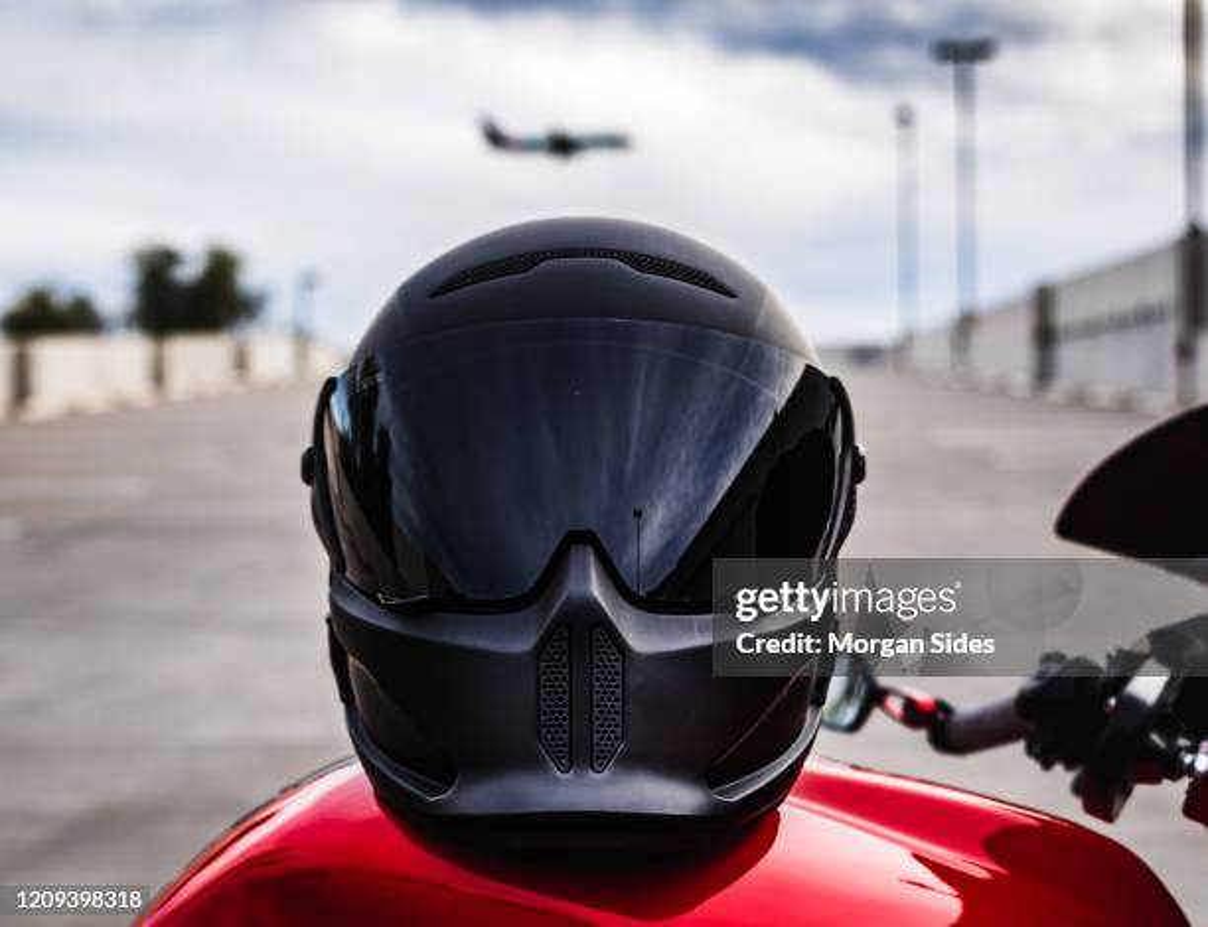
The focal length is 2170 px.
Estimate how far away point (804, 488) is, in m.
1.048
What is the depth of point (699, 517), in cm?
101.3
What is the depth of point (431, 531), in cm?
101.5
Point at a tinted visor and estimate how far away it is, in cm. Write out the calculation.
Position in the image: (577, 458)
Endpoints: (328, 470), (849, 438)
Size in pixels = √((849 - 328)² + (470 - 438)²) = 522 px
Actual size ≈ 24.6 cm
Distance = focal length × actual size / size in pixels = 2170 × 24.6 / 522 = 102.3 cm
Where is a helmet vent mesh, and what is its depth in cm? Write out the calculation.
Position in the image: (583, 253)
Endpoints: (433, 292), (725, 285)
Size in pixels = √((725 - 433)² + (292 - 285)²) = 292 px
Actual size ≈ 14.7 cm
Distance = focal length × actual size / size in pixels = 2170 × 14.7 / 292 = 109.2 cm
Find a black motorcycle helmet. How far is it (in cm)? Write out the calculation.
Position in the image: (571, 533)
Endpoints: (541, 829), (606, 219)
Size in pixels = √((606 - 541)² + (829 - 219)²) = 613 px
Actual size ≈ 28.7 cm
Distance = focal length × actual size / size in pixels = 2170 × 28.7 / 613 = 101.6 cm
